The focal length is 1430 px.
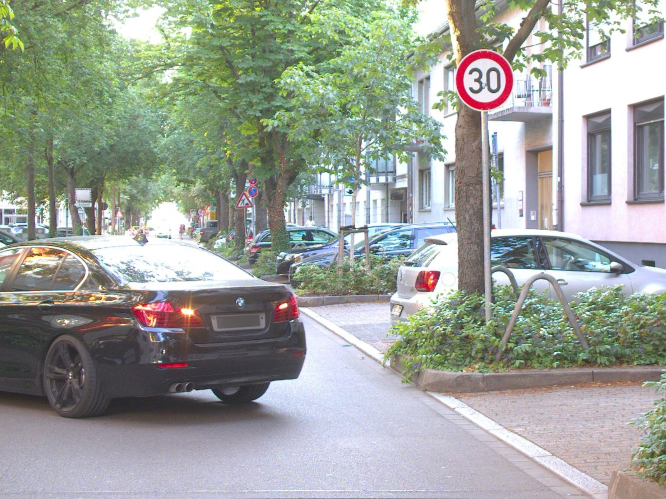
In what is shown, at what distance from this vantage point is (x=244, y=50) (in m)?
40.1

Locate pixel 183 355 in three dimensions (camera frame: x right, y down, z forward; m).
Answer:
(-1.12, 0.79, 10.71)

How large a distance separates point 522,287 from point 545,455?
277 inches

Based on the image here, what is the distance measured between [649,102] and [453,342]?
14.8 metres

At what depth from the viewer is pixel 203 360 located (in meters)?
10.7

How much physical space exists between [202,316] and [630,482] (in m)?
4.20

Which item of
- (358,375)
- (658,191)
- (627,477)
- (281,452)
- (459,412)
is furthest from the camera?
(658,191)

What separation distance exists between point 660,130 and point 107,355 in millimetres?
19510

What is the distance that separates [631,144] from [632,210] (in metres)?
1.30

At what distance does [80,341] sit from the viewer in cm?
1117

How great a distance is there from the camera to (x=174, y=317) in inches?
424

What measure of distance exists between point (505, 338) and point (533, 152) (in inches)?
927

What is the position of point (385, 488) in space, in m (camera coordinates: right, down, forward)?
(0.31, 1.40, 8.41)

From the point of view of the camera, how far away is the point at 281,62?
37991mm

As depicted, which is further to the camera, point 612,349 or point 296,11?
point 296,11

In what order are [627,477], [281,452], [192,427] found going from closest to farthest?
[627,477]
[281,452]
[192,427]

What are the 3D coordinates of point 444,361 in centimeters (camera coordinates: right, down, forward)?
(107, 106, 1367)

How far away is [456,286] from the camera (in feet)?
53.9

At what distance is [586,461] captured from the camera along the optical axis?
9360mm

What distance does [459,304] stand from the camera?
1435 cm

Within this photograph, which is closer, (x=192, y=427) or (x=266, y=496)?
(x=266, y=496)

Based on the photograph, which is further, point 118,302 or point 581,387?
point 581,387

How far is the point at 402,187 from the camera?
194ft
